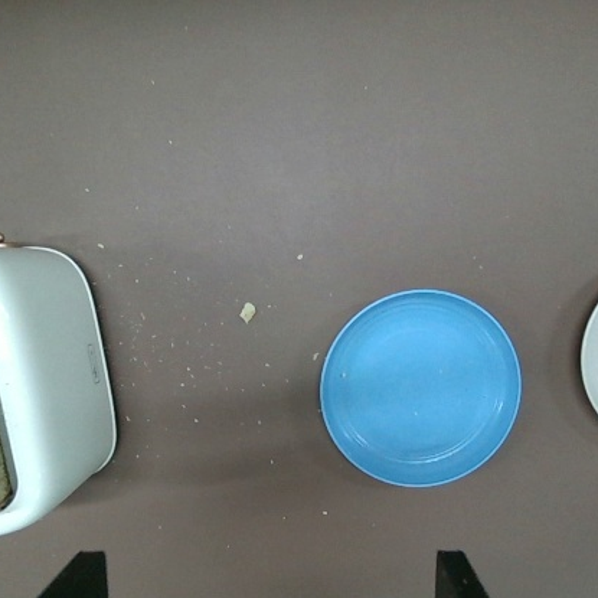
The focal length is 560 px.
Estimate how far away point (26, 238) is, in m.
0.546
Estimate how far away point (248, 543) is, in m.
0.595
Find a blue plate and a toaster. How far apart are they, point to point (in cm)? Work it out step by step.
Blue plate: pixel (421, 382), depth: about 56.5 cm
Toaster: pixel (2, 299), depth: about 40.1 cm
Gap across the image: about 34.3 cm
Depth gap = 56.5 - 40.1 = 16.4 cm
Total distance = sqrt(gap across the image^2 + depth gap^2) = sqrt(34.3^2 + 16.4^2) = 38.0 cm
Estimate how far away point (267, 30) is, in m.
0.520
